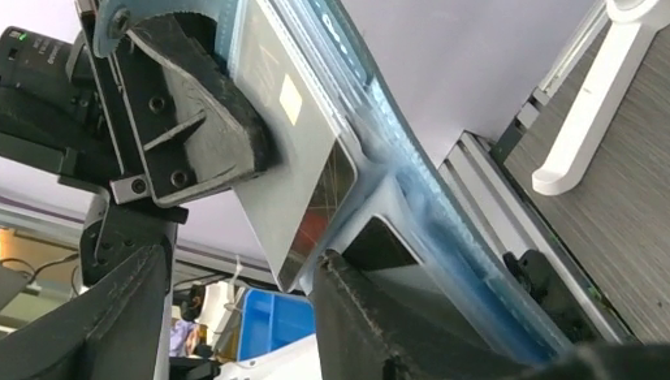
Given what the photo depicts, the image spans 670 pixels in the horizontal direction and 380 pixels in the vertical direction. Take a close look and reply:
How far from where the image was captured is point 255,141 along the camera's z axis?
0.521ft

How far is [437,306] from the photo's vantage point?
0.124 meters

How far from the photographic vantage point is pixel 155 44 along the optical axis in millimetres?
186

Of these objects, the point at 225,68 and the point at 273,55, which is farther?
the point at 225,68

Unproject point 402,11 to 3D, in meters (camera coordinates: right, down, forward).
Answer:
(0.071, -0.195, 0.633)

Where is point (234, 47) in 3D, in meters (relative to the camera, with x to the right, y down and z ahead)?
(-0.030, -0.042, 0.162)

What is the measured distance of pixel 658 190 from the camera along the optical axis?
18.74 inches

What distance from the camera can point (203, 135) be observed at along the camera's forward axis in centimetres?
19.3

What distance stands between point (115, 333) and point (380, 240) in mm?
62

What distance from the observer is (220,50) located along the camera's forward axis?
0.575 feet

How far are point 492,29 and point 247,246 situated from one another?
0.410 metres

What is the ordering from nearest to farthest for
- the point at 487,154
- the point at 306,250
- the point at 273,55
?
1. the point at 273,55
2. the point at 306,250
3. the point at 487,154

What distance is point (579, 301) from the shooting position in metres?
0.509

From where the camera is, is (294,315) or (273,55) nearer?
(273,55)

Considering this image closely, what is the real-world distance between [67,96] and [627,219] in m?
0.435

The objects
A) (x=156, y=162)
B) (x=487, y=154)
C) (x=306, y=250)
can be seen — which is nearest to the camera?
(x=306, y=250)

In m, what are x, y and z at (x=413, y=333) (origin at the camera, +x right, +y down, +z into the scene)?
(0.012, 0.022, 0.089)

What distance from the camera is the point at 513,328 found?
0.117m

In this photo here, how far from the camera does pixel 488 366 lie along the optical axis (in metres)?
0.076

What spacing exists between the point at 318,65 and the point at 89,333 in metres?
0.074

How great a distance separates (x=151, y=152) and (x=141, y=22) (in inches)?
1.85

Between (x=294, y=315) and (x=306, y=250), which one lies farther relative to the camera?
(x=294, y=315)

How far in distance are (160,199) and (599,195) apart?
16.98 inches
